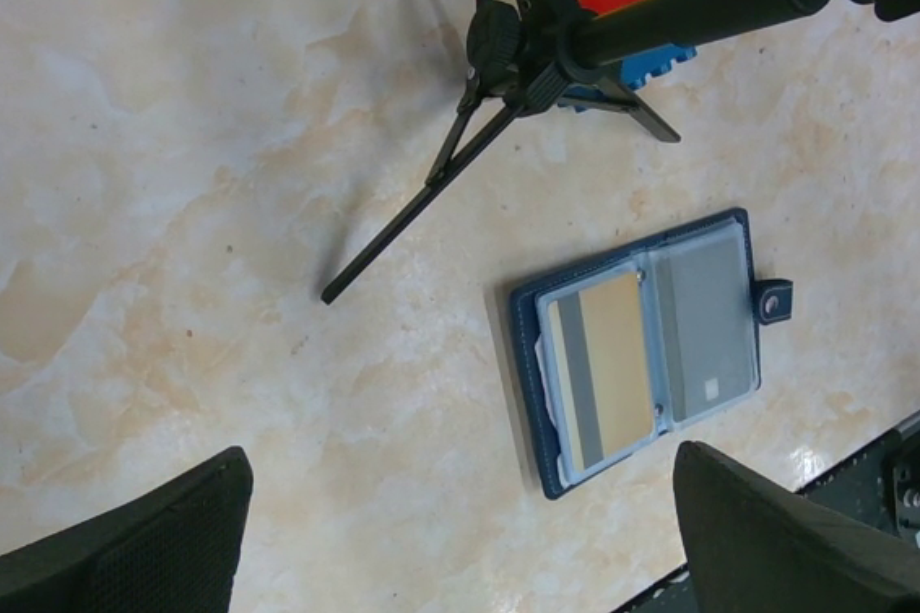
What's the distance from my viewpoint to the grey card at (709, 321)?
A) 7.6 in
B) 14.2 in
B)

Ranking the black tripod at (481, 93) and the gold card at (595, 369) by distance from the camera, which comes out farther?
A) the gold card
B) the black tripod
A)

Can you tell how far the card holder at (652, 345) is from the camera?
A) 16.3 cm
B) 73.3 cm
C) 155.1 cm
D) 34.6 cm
D)

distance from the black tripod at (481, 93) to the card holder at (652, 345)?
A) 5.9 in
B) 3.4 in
A)

